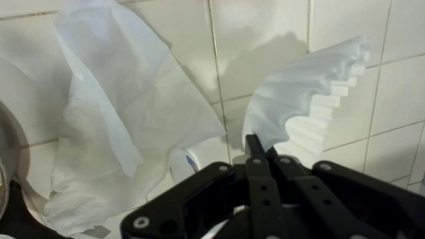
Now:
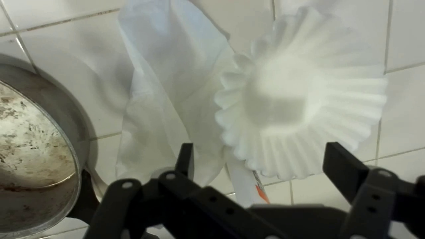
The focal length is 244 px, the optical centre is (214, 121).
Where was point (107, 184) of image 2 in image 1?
[42, 195]
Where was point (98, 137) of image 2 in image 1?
[30, 145]
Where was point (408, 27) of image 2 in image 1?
[321, 46]
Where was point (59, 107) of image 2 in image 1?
out of view
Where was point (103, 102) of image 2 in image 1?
[36, 107]
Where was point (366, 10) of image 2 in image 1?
[288, 29]
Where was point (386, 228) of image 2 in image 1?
on the gripper
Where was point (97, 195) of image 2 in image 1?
[30, 208]
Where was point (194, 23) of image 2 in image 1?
[136, 31]
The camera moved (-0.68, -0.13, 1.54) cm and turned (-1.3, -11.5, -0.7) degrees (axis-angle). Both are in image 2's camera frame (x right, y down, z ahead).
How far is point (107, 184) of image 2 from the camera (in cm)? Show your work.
Same point in image 1: (42, 195)
Lens distortion: small
Without the rotation = (42, 195) rotated by (1.3, 11.5, 0.7) degrees = (107, 180)
Shift in y = 180 - 184 = -4 px, too small to triangulate
Estimated depth ≈ 28.5 cm
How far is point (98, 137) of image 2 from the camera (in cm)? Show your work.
Same point in image 1: (30, 145)
Lens distortion: small
Without the rotation = (30, 145) rotated by (1.3, 11.5, 0.7) degrees = (98, 135)
Shift in y = 135 - 137 = -2 px, too small to triangulate
Estimated depth ≈ 25.9 cm
